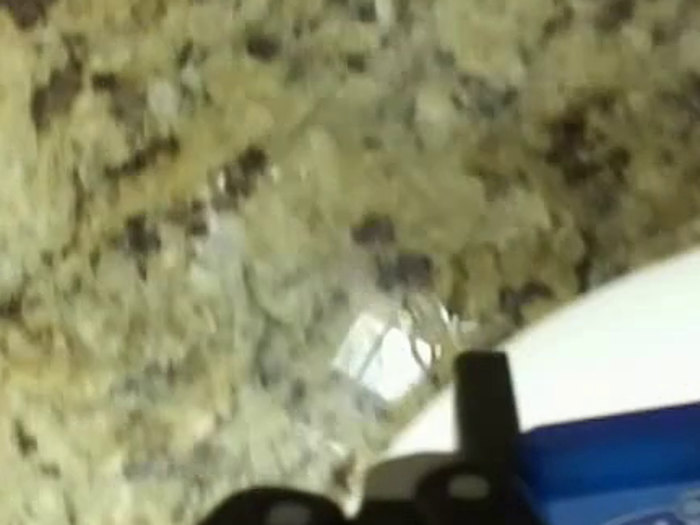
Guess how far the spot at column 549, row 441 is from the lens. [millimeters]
Around 147 mm.
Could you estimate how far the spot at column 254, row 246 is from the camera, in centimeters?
27.5 cm.
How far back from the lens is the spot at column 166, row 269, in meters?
Looks like 0.280 m.
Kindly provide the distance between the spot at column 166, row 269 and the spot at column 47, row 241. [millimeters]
roughly 29 mm
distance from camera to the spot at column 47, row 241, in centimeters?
Approximately 28.5 cm.
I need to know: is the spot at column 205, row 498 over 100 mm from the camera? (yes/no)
yes
